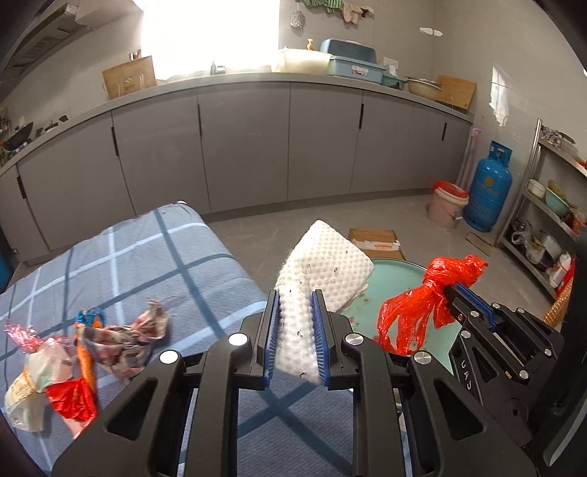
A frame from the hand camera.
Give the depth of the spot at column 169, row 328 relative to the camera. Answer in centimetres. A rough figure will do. 20
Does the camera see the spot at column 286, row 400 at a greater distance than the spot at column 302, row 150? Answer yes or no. no
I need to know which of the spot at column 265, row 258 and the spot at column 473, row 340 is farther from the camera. spot at column 265, row 258
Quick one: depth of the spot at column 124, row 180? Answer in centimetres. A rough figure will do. 85
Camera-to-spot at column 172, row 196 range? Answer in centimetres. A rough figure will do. 101
